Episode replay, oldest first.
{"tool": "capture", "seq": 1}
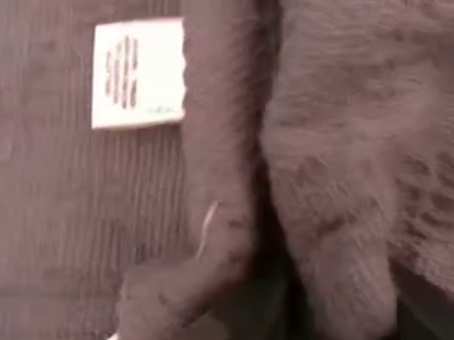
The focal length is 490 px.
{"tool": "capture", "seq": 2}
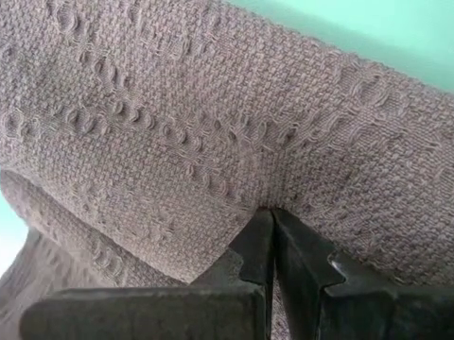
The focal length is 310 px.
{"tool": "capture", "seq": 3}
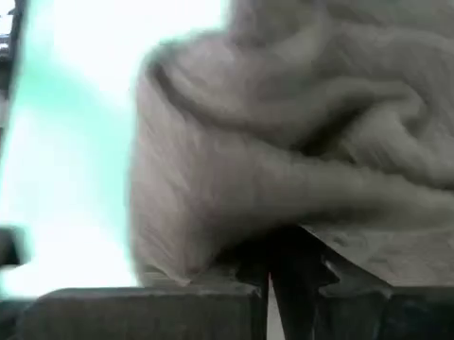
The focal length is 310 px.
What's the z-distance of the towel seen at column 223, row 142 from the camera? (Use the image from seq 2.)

0.115 meters

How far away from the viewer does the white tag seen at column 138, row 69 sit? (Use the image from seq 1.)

0.118 meters

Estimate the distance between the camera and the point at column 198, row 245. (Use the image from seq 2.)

0.120 meters

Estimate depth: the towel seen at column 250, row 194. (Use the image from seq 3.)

0.105 meters

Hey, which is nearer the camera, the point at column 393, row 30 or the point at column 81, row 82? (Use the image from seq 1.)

The point at column 393, row 30

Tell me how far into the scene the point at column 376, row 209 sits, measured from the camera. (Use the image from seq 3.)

0.102 meters

